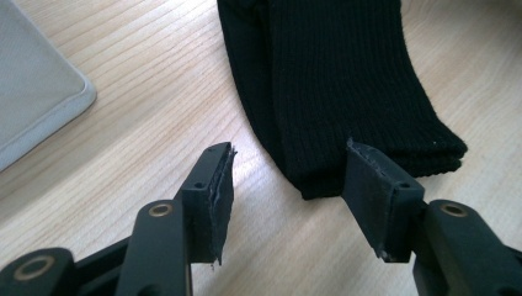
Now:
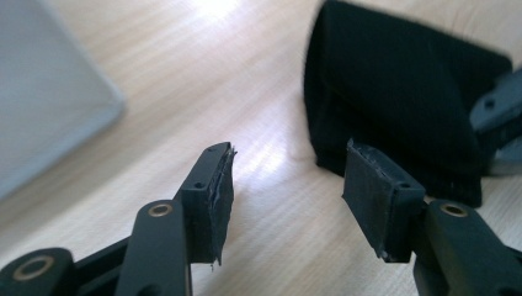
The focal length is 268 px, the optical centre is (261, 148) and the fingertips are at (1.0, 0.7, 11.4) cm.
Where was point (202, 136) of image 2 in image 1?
[174, 120]
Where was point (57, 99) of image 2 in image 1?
[25, 87]
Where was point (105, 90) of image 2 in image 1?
[76, 81]
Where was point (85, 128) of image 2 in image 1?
[57, 117]
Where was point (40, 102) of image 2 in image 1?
[7, 91]
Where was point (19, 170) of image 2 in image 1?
out of view
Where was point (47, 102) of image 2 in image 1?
[15, 91]
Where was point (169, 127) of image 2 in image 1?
[141, 113]
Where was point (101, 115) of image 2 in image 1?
[74, 104]
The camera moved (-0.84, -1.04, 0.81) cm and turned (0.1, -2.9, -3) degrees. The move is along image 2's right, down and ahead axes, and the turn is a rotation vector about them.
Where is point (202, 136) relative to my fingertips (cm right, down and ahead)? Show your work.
Same point in image 1: (174, 120)
Lens distortion: small
Without the rotation = (174, 120) rotated by (-0.1, 2.9, 3) degrees = (190, 117)
Parallax in y = 117 - 136 = -19 px
Pixels from centre = 117 - 148 = -31 px
Depth = (focal length × move down - pixels from centre × move ahead) / parallax = (268 × (-1.04) - (-31) × 0.81) / (-19) = (-278.72 - (-25.11)) / (-19) = -253.61 / (-19) = 13.3 cm
Right of the camera = (x - centre x) × depth / focal length = (202 - 261) × 13.3 / 268 = -2.9 cm
Down from the camera = (y - centre y) × depth / focal length = (136 - 148) × 13.3 / 268 = -0.6 cm
From the fingertips = (right, down, depth) - fingertips = (-2.9, -0.6, 13.3) - (1.0, 0.7, 11.4) = (-3.9, -1.3, 1.9) cm
If I closed now, would that point be between the fingertips? no
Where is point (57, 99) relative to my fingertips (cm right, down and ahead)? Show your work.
Same point in image 1: (25, 87)
Lens distortion: small
Without the rotation = (25, 87) rotated by (-0.1, 2.9, 3) degrees = (51, 79)
Parallax in y = 79 - 99 = -20 px
Pixels from centre = 79 - 148 = -69 px
Depth = (focal length × move down - pixels from centre × move ahead) / parallax = (268 × (-1.04) - (-69) × 0.81) / (-20) = (-278.72 - (-55.89)) / (-20) = -222.83 / (-20) = 11.1 cm
Right of the camera = (x - centre x) × depth / focal length = (57 - 261) × 11.1 / 268 = -8.4 cm
Down from the camera = (y - centre y) × depth / focal length = (99 - 148) × 11.1 / 268 = -2.0 cm
From the fingertips = (right, down, depth) - fingertips = (-8.4, -2.0, 11.1) - (1.0, 0.7, 11.4) = (-9.4, -2.7, -0.3) cm
If I closed now, would that point be between the fingertips? no
